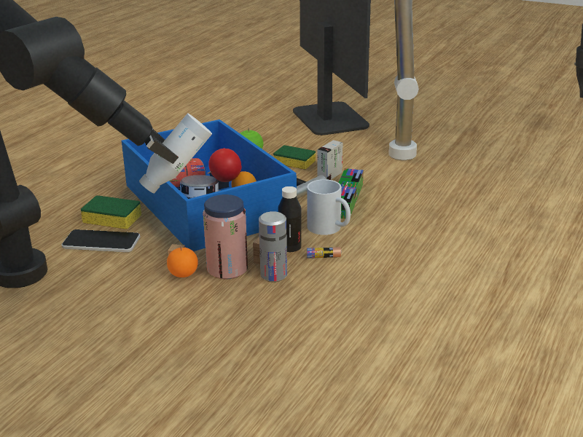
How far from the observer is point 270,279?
1628mm

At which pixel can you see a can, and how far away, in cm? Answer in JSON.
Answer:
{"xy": [198, 186], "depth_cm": 182.6}

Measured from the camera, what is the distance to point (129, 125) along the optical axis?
46.78 inches

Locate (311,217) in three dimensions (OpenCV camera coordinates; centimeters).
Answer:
(4.3, -0.2, 179.7)

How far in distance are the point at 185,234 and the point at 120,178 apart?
0.411 metres

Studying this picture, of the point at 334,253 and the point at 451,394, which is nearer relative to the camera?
the point at 451,394

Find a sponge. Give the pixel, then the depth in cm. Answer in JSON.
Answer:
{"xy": [111, 212], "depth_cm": 183.1}

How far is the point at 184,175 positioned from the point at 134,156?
12.4cm

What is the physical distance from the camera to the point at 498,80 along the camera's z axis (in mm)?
2703

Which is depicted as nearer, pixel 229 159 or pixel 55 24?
pixel 55 24

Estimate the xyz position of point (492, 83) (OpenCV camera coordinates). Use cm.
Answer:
(65.1, -43.6, 267.8)

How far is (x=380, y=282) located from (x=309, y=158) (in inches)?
22.53

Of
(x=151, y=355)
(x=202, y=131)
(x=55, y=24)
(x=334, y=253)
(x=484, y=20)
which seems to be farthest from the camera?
(x=484, y=20)

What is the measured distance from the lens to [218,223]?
5.190 ft

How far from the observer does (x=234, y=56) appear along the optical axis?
9.752 feet

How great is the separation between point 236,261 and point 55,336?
36.9cm

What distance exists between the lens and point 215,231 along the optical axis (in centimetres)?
159.3

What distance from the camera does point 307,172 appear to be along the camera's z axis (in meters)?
2.087

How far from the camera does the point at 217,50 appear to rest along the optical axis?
303.9 centimetres
